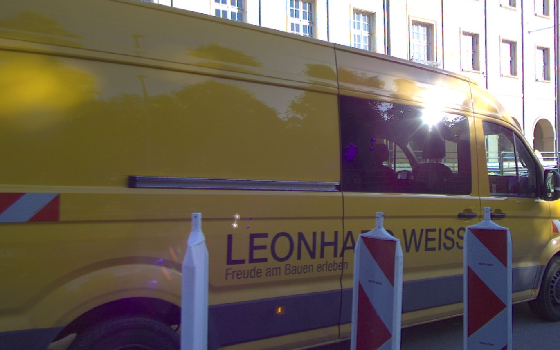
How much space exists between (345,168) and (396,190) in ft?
1.90

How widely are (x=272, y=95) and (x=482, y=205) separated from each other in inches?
74.1

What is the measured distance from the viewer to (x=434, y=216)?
3373 millimetres

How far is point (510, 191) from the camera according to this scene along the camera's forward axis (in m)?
4.09

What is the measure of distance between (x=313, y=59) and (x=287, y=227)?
3.93 ft

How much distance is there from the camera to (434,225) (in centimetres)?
336

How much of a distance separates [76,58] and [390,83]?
2.26 meters

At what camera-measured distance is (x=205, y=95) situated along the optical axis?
256 centimetres

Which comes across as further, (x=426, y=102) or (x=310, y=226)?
(x=426, y=102)

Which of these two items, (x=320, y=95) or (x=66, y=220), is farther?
(x=320, y=95)

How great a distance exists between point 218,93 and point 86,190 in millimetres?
943

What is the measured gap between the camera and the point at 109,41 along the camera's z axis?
7.67 ft

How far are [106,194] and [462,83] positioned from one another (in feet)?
10.5

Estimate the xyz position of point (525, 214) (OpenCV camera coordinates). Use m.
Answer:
(2.57, 0.40, 4.04)

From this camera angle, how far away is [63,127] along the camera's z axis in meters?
2.21

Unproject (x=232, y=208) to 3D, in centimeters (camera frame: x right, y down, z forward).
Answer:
(-29, 20, 255)

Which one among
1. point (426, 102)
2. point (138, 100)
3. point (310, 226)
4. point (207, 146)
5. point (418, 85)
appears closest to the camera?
point (138, 100)

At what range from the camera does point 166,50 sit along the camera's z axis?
8.15 ft

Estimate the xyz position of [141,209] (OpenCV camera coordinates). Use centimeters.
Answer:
(-78, 19, 233)

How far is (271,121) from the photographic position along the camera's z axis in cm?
275

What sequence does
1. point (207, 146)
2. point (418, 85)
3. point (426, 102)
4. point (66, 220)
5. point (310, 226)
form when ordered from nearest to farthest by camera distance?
point (66, 220), point (207, 146), point (310, 226), point (418, 85), point (426, 102)

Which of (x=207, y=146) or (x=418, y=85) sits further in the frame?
(x=418, y=85)

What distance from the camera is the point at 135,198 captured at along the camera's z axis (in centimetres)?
231
